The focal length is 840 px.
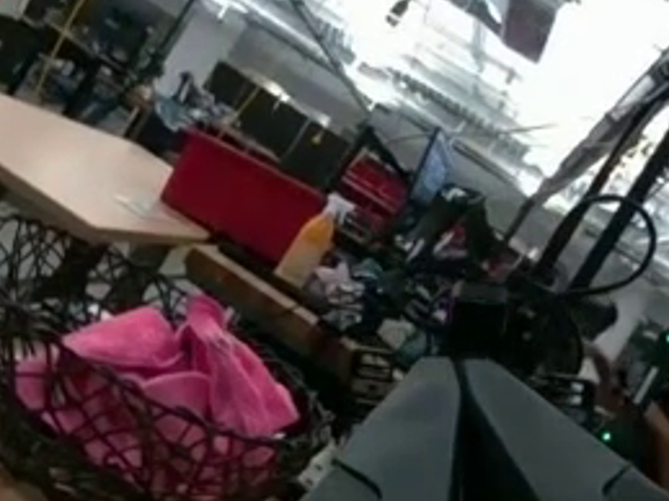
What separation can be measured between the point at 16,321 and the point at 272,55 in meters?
4.90

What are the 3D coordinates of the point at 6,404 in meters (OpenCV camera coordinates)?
(-0.203, 0.096, 0.531)

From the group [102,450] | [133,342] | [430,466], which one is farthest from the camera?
[133,342]

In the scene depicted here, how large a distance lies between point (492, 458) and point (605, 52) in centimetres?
518.5

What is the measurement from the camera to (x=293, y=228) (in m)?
2.20

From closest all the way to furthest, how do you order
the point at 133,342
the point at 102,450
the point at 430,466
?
the point at 430,466, the point at 102,450, the point at 133,342

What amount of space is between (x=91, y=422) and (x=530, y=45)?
4.79 meters

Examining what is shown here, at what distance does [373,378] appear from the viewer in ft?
2.10

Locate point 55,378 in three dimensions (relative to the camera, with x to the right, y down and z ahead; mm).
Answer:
(-173, 80, 533)

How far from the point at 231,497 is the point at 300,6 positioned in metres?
4.87

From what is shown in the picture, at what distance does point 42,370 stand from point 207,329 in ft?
0.46

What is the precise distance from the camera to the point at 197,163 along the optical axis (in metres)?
2.25

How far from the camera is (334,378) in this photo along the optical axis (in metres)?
1.90

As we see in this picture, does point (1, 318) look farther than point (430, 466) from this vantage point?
Yes

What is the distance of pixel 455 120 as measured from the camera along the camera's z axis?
16.853ft

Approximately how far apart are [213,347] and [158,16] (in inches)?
193.92

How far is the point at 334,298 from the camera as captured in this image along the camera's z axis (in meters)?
2.12

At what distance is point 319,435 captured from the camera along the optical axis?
59.6cm

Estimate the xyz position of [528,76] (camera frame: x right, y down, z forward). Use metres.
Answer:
(1.177, -1.054, 5.004)

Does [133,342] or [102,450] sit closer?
[102,450]

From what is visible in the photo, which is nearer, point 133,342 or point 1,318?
point 1,318

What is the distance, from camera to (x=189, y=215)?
2.25m

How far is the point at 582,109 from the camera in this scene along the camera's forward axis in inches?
192.43
